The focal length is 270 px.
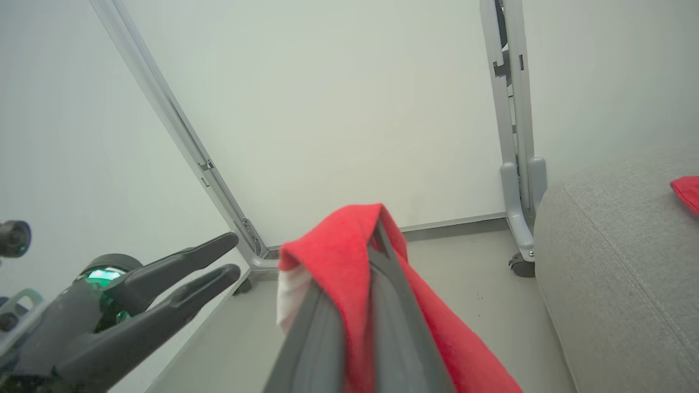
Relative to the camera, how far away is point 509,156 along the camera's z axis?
711mm

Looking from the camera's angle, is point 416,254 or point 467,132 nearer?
point 467,132

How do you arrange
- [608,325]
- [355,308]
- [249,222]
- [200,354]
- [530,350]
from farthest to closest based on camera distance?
[249,222] > [200,354] > [530,350] > [608,325] > [355,308]

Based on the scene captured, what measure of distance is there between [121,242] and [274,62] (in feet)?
2.08

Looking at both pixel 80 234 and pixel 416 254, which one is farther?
pixel 416 254

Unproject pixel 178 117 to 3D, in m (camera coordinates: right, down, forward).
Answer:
(-0.577, -0.270, 0.903)

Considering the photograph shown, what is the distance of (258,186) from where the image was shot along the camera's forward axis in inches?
39.33

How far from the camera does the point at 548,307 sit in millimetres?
444

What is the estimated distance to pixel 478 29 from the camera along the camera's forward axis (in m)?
0.60

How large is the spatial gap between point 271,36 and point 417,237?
780mm

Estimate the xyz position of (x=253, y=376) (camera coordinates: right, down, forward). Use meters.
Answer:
(-0.254, 0.483, 0.707)

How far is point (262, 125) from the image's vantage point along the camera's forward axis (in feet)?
2.85

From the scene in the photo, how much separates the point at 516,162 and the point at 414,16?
0.46 metres

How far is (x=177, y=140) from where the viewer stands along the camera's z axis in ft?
2.80

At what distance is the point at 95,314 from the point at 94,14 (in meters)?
0.97

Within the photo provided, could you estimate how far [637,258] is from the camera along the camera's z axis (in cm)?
25.7

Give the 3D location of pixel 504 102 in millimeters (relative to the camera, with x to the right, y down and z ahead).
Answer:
(390, -232, 658)

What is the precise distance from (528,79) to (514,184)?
0.885ft

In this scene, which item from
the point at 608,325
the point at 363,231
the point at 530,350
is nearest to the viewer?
the point at 363,231

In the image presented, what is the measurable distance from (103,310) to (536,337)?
0.68 m

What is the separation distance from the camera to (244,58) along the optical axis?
0.77 m

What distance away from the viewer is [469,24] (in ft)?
1.98

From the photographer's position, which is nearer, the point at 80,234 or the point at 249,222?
the point at 80,234
